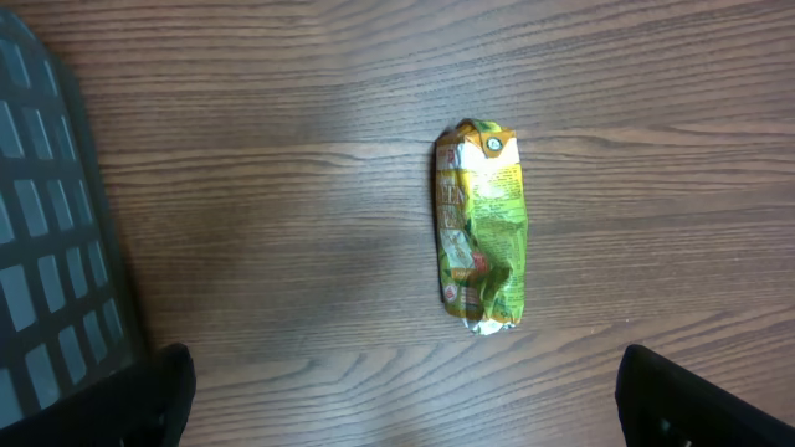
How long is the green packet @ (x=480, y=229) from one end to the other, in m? That's around 0.144 m.
